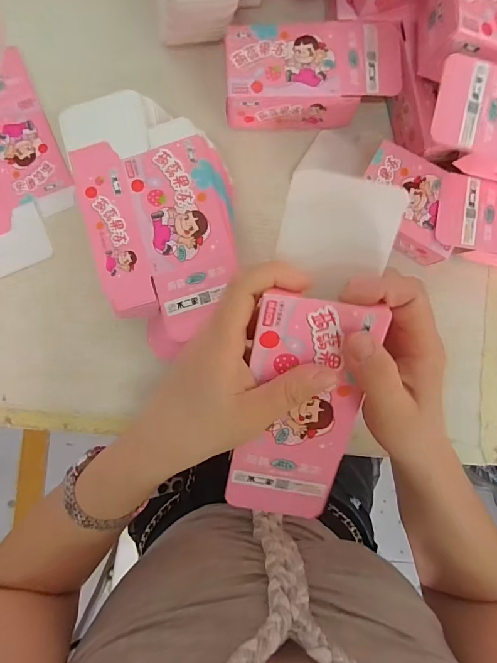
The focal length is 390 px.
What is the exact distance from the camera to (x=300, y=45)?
0.36 metres

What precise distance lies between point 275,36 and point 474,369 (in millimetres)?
376

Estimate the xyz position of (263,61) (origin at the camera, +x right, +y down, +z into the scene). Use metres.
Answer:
(0.014, -0.247, 0.354)

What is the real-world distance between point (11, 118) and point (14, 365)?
0.26 m

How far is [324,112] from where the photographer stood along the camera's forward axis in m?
0.38

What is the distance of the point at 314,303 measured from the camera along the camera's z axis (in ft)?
0.68

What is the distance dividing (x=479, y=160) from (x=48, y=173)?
0.40m

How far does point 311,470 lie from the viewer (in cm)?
25.7

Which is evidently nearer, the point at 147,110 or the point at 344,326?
the point at 344,326

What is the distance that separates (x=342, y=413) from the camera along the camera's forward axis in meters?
0.23

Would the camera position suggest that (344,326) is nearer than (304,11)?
Yes

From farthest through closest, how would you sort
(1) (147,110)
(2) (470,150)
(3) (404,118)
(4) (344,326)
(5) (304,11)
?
(5) (304,11) > (3) (404,118) > (1) (147,110) > (2) (470,150) > (4) (344,326)

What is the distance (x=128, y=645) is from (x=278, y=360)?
18.4cm

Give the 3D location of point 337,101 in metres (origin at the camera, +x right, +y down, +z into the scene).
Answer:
(0.085, -0.217, 0.364)

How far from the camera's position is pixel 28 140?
39.6cm

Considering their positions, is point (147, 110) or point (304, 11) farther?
point (304, 11)

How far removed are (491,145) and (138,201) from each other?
28.6 centimetres

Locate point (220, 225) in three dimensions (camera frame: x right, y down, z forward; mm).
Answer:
(-23, -88, 318)

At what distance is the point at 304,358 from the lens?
8.67 inches

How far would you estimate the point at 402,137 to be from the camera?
1.251 ft

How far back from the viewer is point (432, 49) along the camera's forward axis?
31.9 cm

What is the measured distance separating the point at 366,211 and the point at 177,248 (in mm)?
159

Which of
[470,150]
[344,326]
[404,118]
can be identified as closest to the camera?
[344,326]
